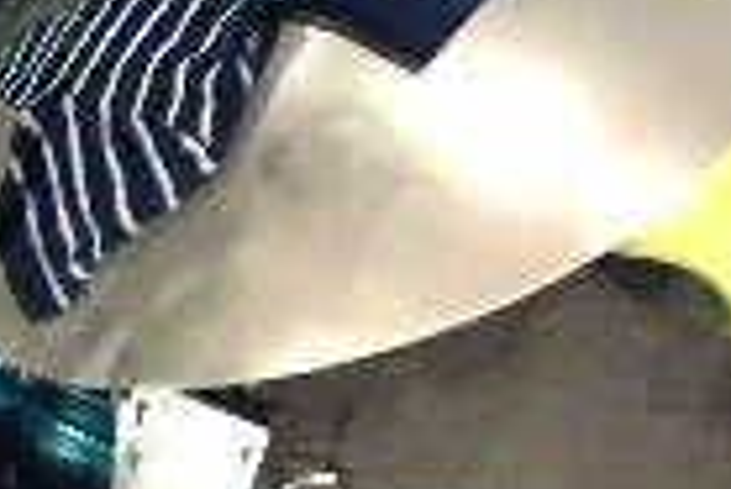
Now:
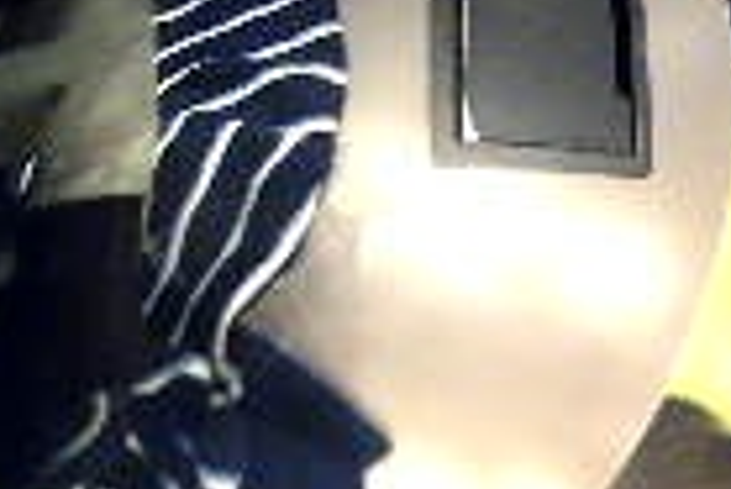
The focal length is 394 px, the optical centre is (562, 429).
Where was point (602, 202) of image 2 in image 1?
out of view
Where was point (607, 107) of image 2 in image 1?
out of view
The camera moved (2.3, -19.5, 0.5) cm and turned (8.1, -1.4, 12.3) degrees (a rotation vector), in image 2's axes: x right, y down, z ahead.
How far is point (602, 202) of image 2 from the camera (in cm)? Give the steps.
Same point in image 1: out of view, so can't triangulate
Depth ≈ 21.5 cm
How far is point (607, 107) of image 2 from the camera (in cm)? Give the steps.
Same point in image 1: out of view, so can't triangulate
Depth ≈ 19.1 cm
